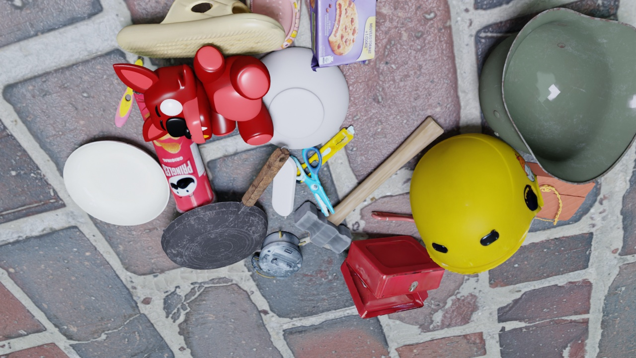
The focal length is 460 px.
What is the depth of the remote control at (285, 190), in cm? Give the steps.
Opposite edges: (289, 156), (283, 216)
Physical size across the view ≈ 11.2 cm
Apparent size = sqrt((289 - 283)^2 + (216 - 156)^2) = 60 px
Distance from the camera = focal length * physical size / apparent size = 460 * 11.2 / 60 = 85.9 cm
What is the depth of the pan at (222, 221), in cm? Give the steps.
Opposite edges: (161, 243), (289, 154)
Physical size across the view ≈ 28.1 cm
Apparent size = sqrt((289 - 161)^2 + (243 - 154)^2) = 156 px
Distance from the camera = focal length * physical size / apparent size = 460 * 28.1 / 156 = 82.9 cm
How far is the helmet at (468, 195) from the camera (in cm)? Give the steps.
Opposite edges: (474, 133), (474, 274)
Physical size across the view ≈ 23.0 cm
Apparent size = 274 - 133 = 141 px
Distance from the camera = focal length * physical size / apparent size = 460 * 23.0 / 141 = 75.0 cm
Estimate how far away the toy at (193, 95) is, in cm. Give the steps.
Opposite edges: (116, 73), (270, 79)
Physical size across the view ≈ 22.1 cm
Apparent size = sqrt((270 - 116)^2 + (79 - 73)^2) = 154 px
Distance from the camera = focal length * physical size / apparent size = 460 * 22.1 / 154 = 66.0 cm
